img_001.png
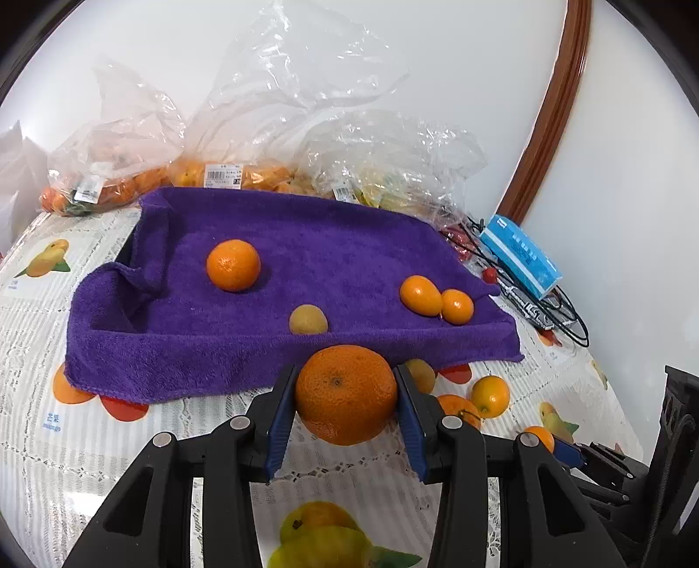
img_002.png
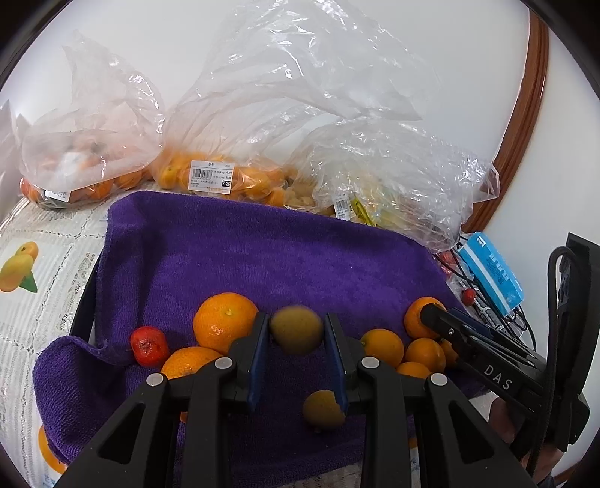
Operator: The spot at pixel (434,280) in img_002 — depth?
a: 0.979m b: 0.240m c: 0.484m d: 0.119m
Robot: b
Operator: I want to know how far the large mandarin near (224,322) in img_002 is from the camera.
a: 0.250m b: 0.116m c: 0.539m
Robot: b
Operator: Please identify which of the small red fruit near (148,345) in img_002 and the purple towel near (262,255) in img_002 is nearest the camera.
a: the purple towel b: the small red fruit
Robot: b
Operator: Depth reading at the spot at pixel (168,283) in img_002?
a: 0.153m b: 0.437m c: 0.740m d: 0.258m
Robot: a
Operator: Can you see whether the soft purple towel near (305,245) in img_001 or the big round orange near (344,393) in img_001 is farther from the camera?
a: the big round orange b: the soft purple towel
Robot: b
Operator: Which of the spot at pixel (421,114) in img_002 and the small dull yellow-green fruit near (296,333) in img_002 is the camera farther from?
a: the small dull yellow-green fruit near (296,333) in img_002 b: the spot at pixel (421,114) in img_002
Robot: b
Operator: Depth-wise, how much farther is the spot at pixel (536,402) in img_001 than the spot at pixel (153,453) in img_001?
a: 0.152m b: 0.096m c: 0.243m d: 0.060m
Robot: a
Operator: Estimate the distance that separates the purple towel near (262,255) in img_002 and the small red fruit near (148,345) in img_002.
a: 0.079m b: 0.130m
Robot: b
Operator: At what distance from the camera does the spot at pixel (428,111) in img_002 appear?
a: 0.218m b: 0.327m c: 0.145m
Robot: b
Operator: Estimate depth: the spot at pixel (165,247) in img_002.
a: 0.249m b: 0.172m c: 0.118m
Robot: b
